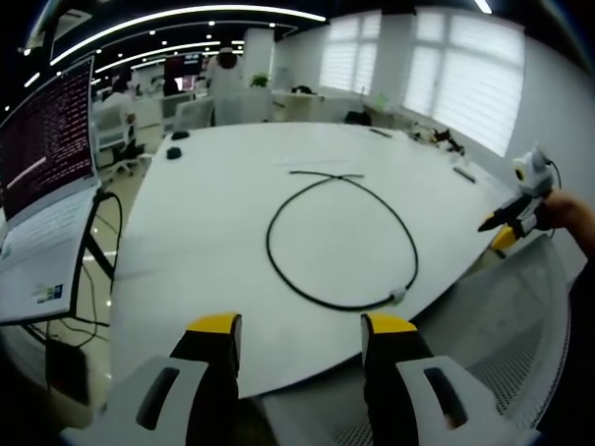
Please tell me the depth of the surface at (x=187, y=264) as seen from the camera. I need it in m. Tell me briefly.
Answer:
The surface at (x=187, y=264) has a depth from the camera of 0.323 m.
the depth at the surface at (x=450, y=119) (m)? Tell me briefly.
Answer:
Relative to the camera, the surface at (x=450, y=119) sits at a depth of 1.681 m.
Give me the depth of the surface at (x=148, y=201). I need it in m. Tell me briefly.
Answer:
The estimated depth of the surface at (x=148, y=201) from the camera is 0.442 m.
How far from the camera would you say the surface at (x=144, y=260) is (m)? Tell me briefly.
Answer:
The camera sees the surface at (x=144, y=260) at a depth of 0.310 m.
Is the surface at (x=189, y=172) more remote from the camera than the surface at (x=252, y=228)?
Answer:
Yes
